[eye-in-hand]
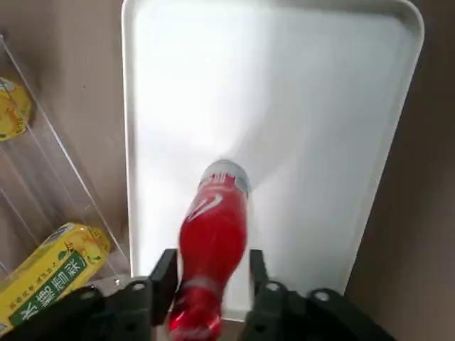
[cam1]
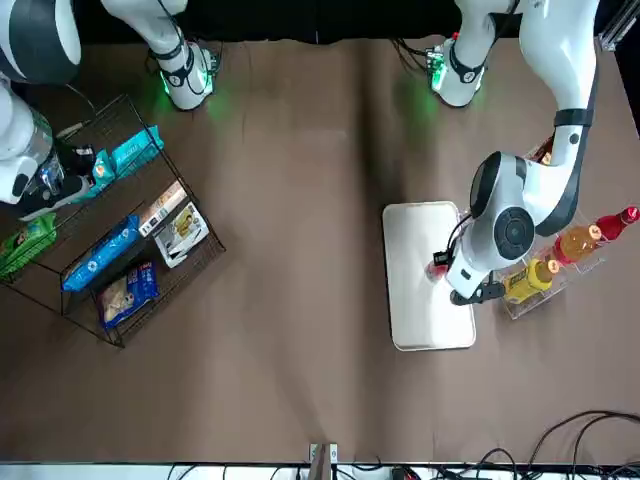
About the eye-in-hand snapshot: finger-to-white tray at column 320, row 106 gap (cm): 18.9
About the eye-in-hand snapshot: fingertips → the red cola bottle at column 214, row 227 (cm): 2.4
